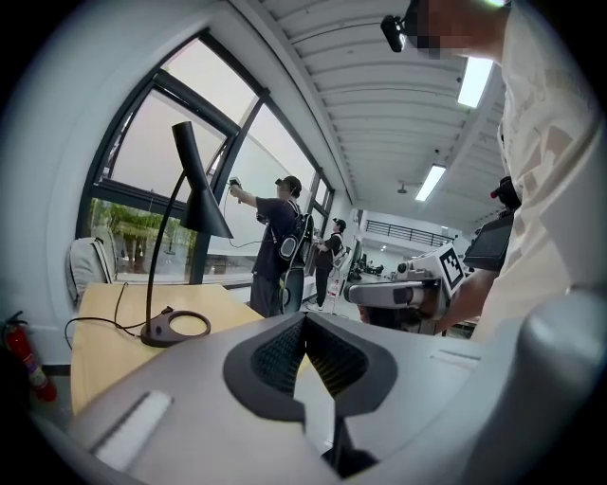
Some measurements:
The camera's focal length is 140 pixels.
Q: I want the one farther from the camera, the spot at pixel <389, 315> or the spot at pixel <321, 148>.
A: the spot at pixel <321, 148>
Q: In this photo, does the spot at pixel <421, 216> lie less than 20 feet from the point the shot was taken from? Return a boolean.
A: true
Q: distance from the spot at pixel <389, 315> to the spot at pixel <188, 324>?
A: about 1.7 feet
